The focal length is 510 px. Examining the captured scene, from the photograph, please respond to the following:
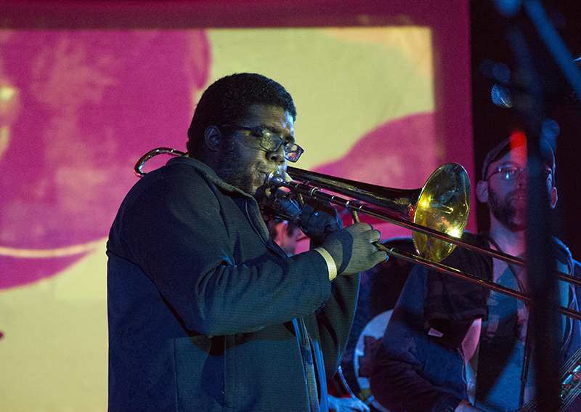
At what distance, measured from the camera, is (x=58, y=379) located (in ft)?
9.57

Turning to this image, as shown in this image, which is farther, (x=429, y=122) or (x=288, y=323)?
(x=429, y=122)

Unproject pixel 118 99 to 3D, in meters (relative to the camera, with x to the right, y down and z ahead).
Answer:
(-1.06, -0.65, 3.14)

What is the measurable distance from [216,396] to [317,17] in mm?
2553

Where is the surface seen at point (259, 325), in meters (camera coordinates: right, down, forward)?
(-0.09, 0.36, 1.52)

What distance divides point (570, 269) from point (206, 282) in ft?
7.93

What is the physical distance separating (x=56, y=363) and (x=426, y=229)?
7.36 ft

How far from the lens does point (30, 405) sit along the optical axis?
2902 mm

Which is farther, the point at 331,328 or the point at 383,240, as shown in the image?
the point at 383,240

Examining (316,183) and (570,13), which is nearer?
(316,183)

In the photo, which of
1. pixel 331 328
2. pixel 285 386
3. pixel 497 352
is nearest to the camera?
pixel 285 386

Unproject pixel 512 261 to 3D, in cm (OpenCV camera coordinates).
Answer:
(79, 20, 181)

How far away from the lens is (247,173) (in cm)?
211

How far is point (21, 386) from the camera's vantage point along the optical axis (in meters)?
2.91

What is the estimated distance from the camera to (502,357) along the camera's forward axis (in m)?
2.87

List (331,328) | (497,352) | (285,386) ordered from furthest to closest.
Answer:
(497,352), (331,328), (285,386)

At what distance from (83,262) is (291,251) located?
1.25m

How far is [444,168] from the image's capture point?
7.60 ft

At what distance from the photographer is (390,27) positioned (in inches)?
130

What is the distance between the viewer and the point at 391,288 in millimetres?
3152

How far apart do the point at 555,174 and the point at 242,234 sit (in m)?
2.23

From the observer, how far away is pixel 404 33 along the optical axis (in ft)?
10.8

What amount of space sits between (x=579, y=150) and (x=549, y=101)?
7.29ft
